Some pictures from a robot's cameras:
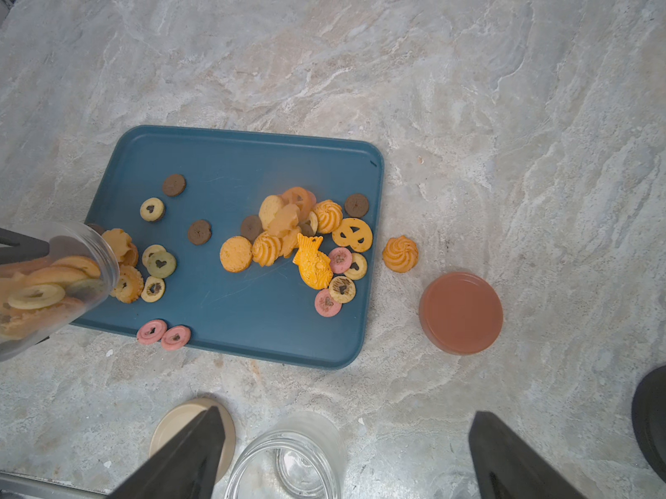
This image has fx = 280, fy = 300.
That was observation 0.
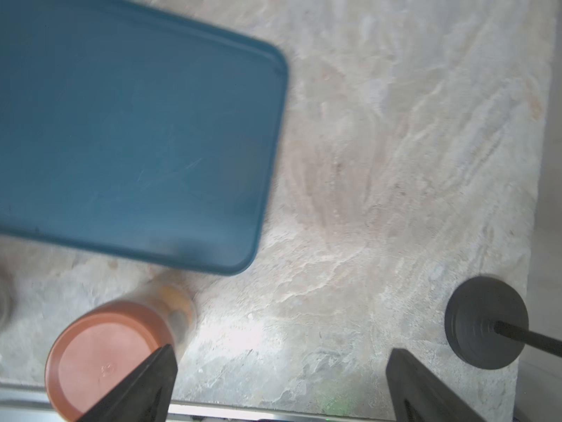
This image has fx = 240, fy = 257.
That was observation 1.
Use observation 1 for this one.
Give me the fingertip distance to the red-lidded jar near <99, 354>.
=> I estimate 15.2 cm.
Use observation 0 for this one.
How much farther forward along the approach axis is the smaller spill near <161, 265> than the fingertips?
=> 24.8 cm ahead.
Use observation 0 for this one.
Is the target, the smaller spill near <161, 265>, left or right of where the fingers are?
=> Left for the smaller spill near <161, 265>.
